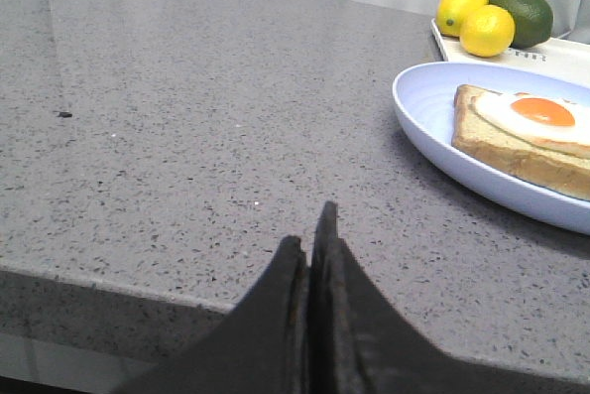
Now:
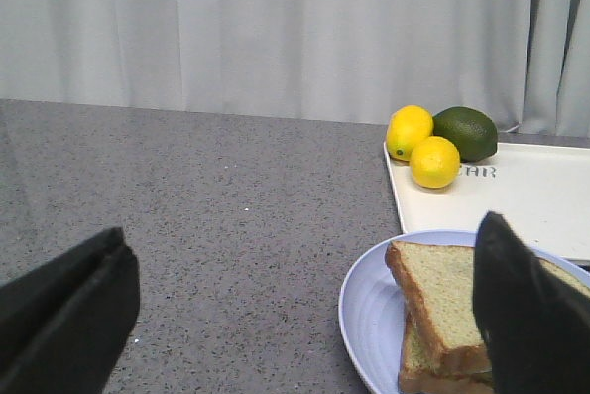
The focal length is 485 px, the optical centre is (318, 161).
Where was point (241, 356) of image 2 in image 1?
[286, 124]
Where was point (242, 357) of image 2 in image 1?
[287, 125]
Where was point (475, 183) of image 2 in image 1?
[524, 62]
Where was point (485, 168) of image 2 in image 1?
[535, 54]
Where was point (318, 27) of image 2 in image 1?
out of view
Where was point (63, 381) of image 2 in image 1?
on the gripper
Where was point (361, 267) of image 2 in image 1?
[413, 75]
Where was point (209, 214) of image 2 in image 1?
[252, 39]
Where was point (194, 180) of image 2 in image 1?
[237, 17]
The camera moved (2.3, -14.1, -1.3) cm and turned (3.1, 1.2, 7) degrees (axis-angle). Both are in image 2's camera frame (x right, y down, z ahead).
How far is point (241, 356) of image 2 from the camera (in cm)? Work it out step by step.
In image 1: (286, 124)
Lens distortion: small
Without the rotation = (286, 124) rotated by (-3.1, -1.2, -7) degrees = (273, 155)
Disparity in y = 155 − 356 = -201 px
Pixels from centre = 155 − 161 = -6 px
Depth = (focal length × move down − pixels from centre × move ahead) / disparity = (485 × (-14.1) − (-6) × (-1.3)) / (-201) = (-6838.5 − 7.8) / (-201) = -6846.3 / (-201) = 34.1 cm
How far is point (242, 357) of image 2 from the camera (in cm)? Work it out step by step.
In image 1: (287, 125)
Lens distortion: small
Without the rotation = (287, 125) rotated by (-3.1, -1.2, -7) degrees = (274, 156)
Disparity in y = 156 − 357 = -201 px
Pixels from centre = 156 − 161 = -5 px
Depth = (focal length × move down − pixels from centre × move ahead) / disparity = (485 × (-14.1) − (-5) × (-1.3)) / (-201) = (-6838.5 − 6.5) / (-201) = -6845 / (-201) = 34.1 cm
